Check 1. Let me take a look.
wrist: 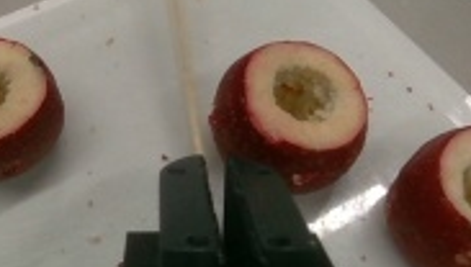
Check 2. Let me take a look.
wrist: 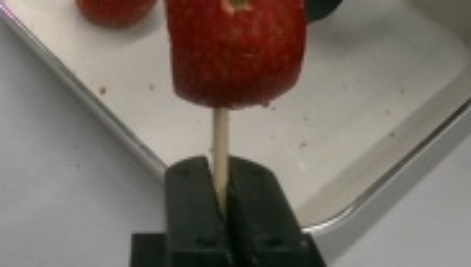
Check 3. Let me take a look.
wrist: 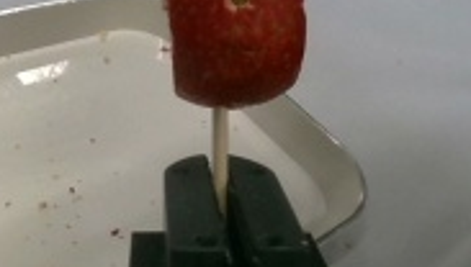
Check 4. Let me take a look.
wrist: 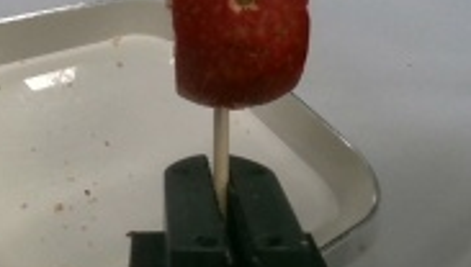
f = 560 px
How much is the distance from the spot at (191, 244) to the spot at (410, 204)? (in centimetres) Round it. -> The vector from the spot at (191, 244) to the spot at (410, 204) has a length of 19 cm.
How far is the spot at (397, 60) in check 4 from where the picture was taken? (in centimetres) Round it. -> The spot at (397, 60) in check 4 lies at roughly 34 cm from the camera.
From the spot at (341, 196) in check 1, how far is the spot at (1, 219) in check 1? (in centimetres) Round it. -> The 3D distance between the spot at (341, 196) in check 1 and the spot at (1, 219) in check 1 comes to 7 cm.
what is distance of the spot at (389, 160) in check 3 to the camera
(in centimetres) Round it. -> Looking through the camera, the spot at (389, 160) in check 3 is about 27 cm away.
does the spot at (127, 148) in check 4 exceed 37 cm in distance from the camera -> Nope
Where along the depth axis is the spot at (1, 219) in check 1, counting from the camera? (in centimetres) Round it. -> In camera coordinates, the spot at (1, 219) in check 1 has a depth of 11 cm.
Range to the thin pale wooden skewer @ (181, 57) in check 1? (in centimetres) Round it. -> Looking through the camera, the thin pale wooden skewer @ (181, 57) in check 1 is about 14 cm away.
